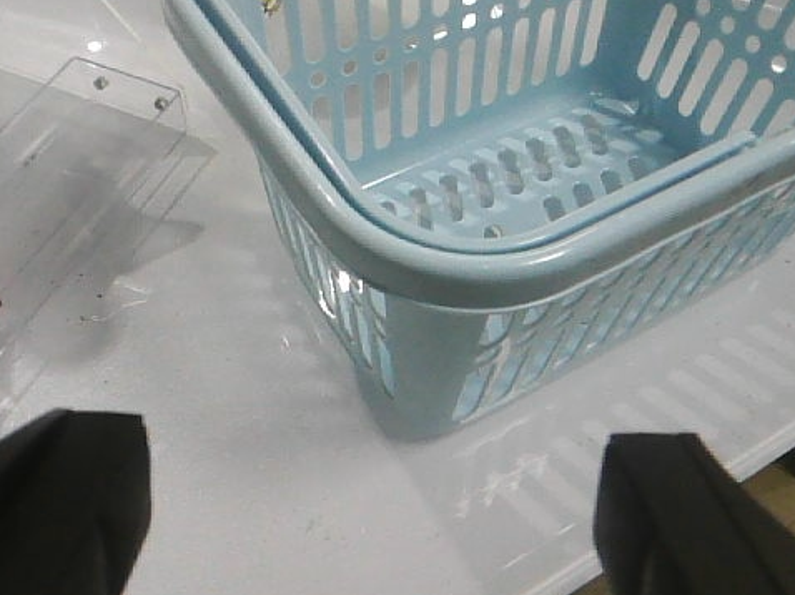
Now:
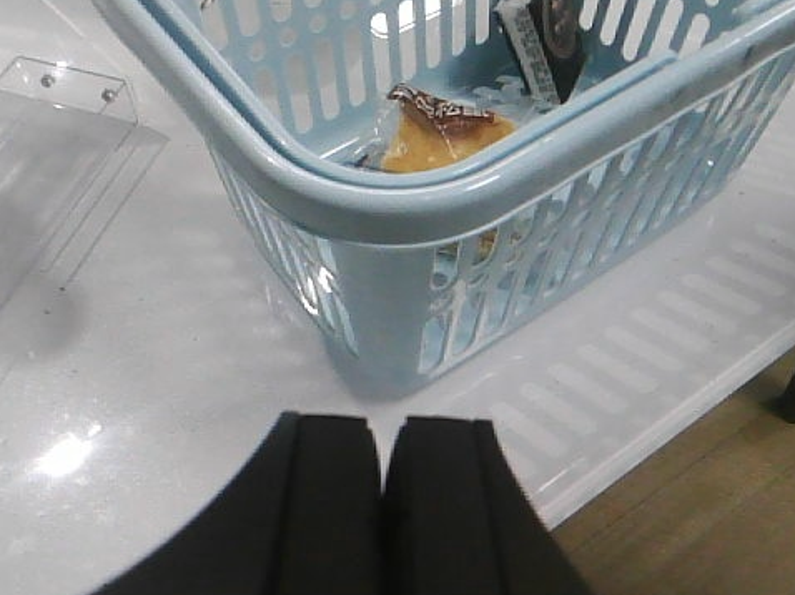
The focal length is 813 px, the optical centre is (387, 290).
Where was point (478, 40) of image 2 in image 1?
[534, 82]
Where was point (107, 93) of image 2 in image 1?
[159, 102]
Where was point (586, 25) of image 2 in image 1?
[644, 76]
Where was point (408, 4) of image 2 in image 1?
[470, 41]
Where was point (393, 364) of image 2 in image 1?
[428, 409]
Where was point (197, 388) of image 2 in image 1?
[226, 410]
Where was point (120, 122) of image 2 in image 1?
[170, 130]
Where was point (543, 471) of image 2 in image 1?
[569, 530]
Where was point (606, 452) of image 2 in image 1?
hidden
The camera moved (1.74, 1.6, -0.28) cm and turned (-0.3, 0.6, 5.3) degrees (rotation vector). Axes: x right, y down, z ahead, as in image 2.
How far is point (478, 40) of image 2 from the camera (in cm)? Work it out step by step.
In image 1: (534, 82)
Lens distortion: small
Corrected for the turn = (534, 82) rotated by (0.3, -0.6, -5.3) degrees = (505, 66)
Disparity in x = 505 - 478 = 27 px
Pixels from centre = 505 - 387 = 118 px
Depth = (focal length * move right - pixels from centre * move ahead) / disparity = (813 * 1.74 - 118 * (-0.28)) / 27 = (1414.62 - (-33.04)) / 27 = 1447.66 / 27 = 53.6 cm
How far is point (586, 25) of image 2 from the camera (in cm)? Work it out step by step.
In image 1: (644, 76)
Lens distortion: small
Corrected for the turn = (644, 76) rotated by (0.3, -0.6, -5.3) degrees = (614, 50)
Disparity in x = 614 - 586 = 28 px
Pixels from centre = 614 - 387 = 227 px
Depth = (focal length * move right - pixels from centre * move ahead) / disparity = (813 * 1.74 - 227 * (-0.28)) / 28 = (1414.62 - (-63.56)) / 28 = 1478.18 / 28 = 52.8 cm
